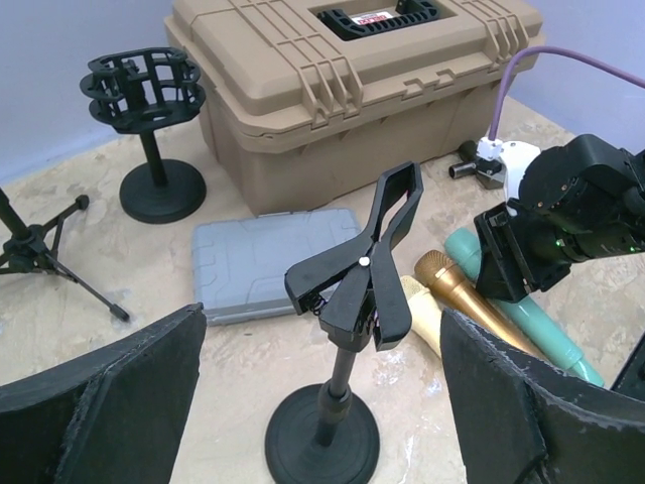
With respect to the gold microphone at (438, 272), does a leftward slide of the gripper in the camera image move it away from it or toward it?
Answer:
away from it
Imagine arms parked at each side of the frame. Which arm, right or left, would need to stretch more to reach the tripod stand at (29, 256)?
Answer:
right
